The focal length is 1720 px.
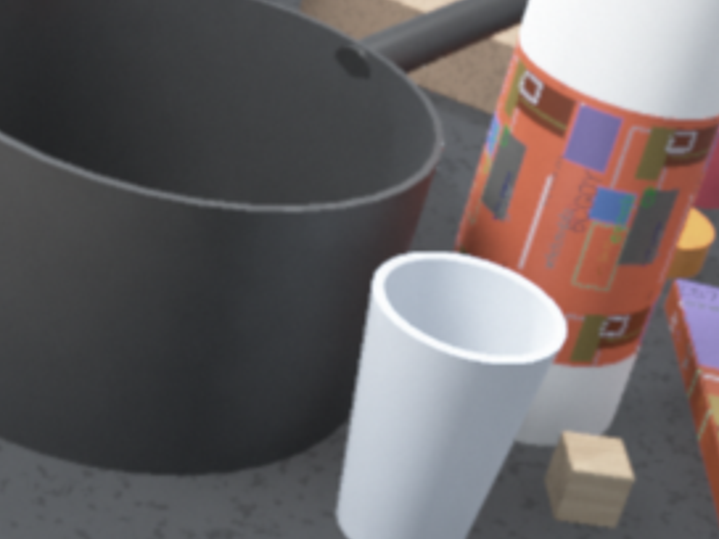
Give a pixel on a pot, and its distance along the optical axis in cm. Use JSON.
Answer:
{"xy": [138, 278], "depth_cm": 59.2}

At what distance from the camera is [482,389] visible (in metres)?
0.58

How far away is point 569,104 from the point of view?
2.113ft

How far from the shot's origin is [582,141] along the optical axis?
2.121 feet

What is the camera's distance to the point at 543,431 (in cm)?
70.9

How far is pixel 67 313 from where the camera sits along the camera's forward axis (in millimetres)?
602

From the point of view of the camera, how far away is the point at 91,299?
0.60 m

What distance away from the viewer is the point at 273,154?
2.534 ft

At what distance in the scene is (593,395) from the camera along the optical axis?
2.319ft
